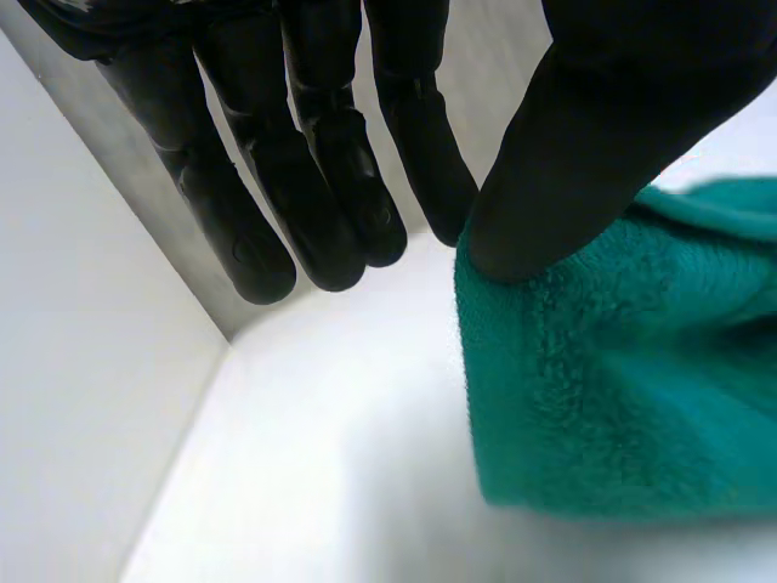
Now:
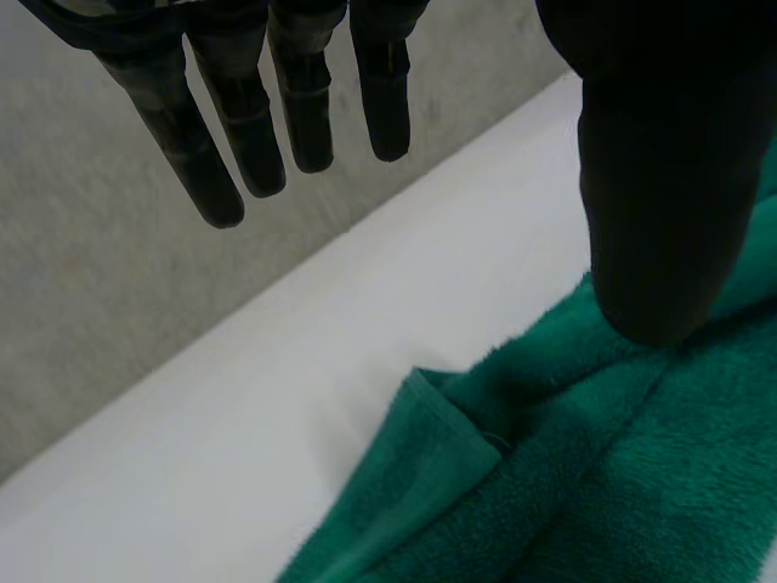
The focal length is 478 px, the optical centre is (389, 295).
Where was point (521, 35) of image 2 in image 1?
out of view
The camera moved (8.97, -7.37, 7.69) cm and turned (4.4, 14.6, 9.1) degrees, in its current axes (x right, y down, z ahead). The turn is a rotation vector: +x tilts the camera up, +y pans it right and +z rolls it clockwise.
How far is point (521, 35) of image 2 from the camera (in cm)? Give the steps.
Same point in image 1: out of view, so can't triangulate
Depth by eye ≈ 73.6 cm
